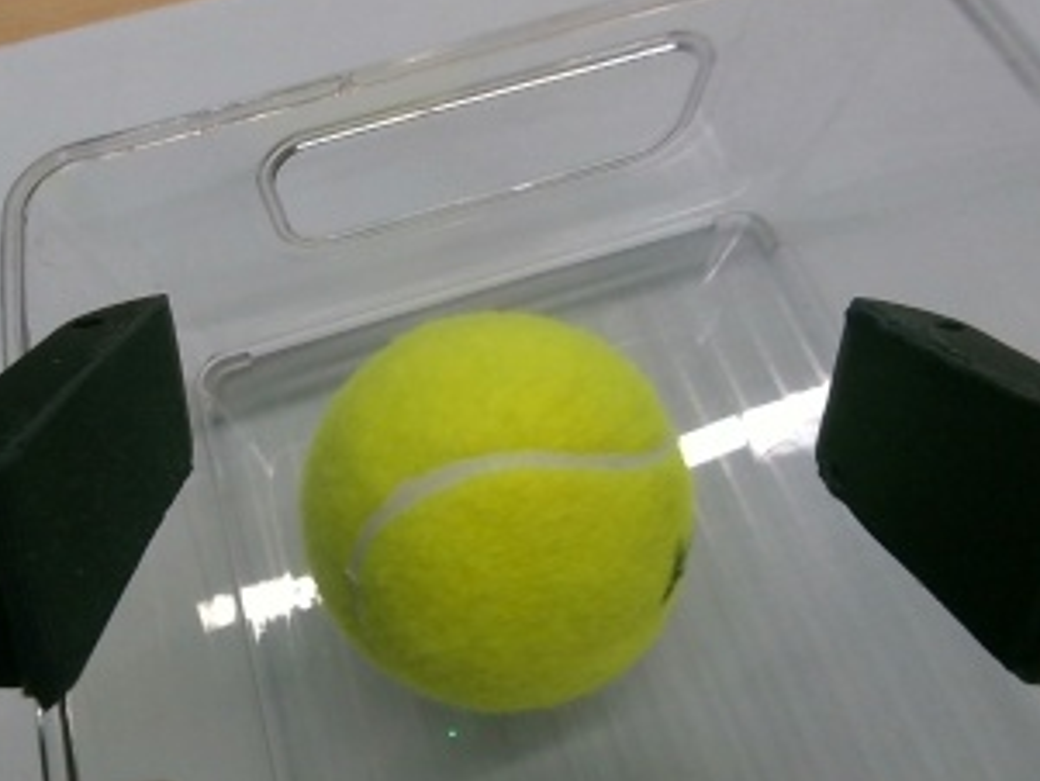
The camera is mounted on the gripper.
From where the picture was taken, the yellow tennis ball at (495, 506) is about 102 mm away.
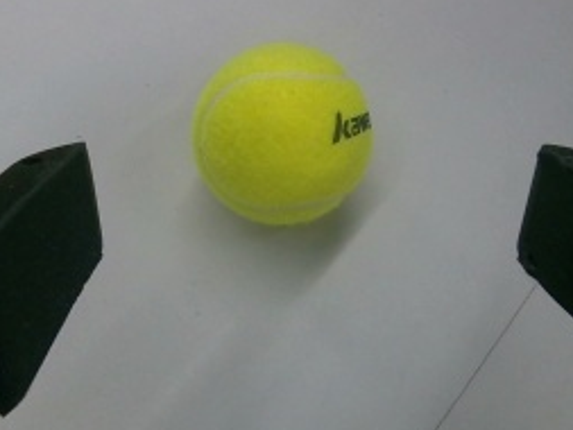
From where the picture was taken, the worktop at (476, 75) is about 247 mm away.
